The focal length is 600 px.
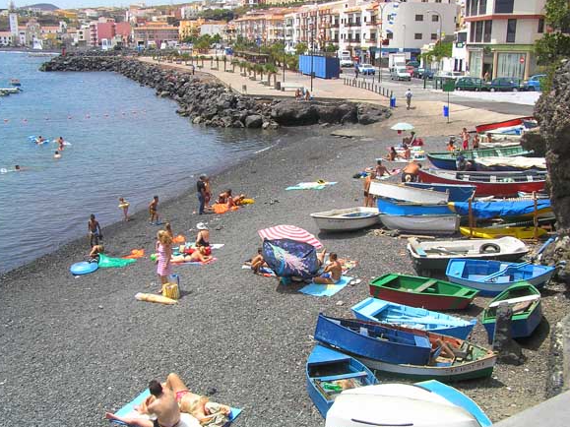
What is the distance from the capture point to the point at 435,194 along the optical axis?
18918 millimetres

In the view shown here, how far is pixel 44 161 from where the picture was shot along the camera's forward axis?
38059mm

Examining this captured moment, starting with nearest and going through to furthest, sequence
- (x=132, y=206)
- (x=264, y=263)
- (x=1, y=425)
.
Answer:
1. (x=1, y=425)
2. (x=264, y=263)
3. (x=132, y=206)

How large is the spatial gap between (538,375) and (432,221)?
26.1 ft

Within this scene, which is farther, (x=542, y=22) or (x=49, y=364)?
(x=542, y=22)

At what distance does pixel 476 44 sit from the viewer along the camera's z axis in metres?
56.4

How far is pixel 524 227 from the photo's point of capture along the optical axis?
1708cm

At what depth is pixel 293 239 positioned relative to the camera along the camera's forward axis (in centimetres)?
1563

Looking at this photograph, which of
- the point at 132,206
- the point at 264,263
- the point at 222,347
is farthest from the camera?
the point at 132,206

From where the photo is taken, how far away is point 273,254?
15.0m

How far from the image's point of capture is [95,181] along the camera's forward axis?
1281 inches

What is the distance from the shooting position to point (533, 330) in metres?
11.4

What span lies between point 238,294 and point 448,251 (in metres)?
5.61

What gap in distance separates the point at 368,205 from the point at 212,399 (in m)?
12.3

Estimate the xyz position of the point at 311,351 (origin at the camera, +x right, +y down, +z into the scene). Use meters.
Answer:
(0.49, 2.55, 11.12)

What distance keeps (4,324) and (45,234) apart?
9.85 m

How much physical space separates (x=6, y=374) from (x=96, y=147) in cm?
3338

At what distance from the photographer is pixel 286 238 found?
51.3 feet

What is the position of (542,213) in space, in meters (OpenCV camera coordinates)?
(7.33, -0.01, 17.14)

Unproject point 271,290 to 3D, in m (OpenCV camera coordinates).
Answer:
(-0.33, 1.86, 14.54)

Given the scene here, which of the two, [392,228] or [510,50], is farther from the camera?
[510,50]

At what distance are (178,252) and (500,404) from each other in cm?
1161

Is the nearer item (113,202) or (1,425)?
(1,425)
